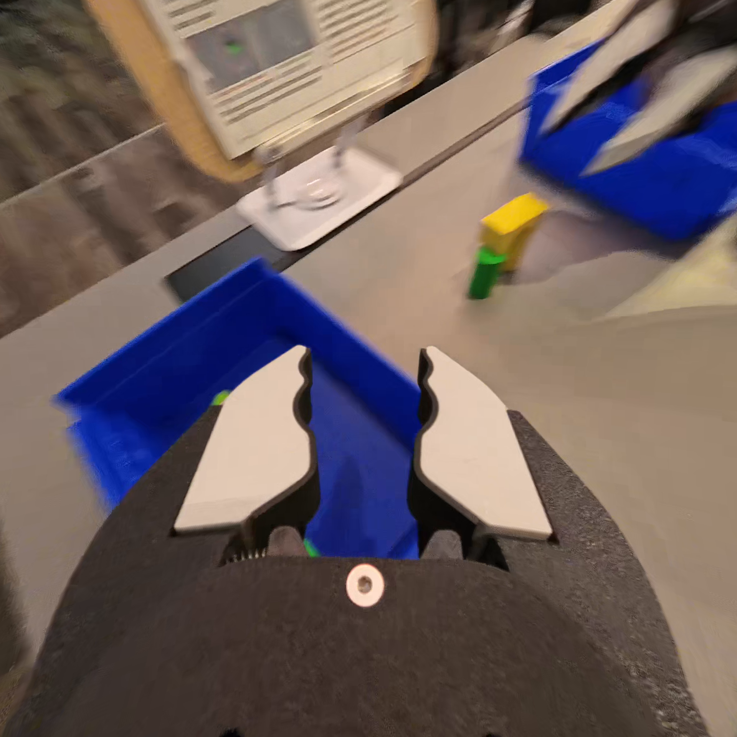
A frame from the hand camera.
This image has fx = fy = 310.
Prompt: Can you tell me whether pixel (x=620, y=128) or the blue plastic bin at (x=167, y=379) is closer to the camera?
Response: The blue plastic bin at (x=167, y=379).

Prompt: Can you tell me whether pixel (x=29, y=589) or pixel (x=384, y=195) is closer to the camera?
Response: Pixel (x=29, y=589).

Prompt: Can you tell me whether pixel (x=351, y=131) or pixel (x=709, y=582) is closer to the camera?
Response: Pixel (x=709, y=582).

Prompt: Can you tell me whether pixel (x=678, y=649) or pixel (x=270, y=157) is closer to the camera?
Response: Pixel (x=678, y=649).

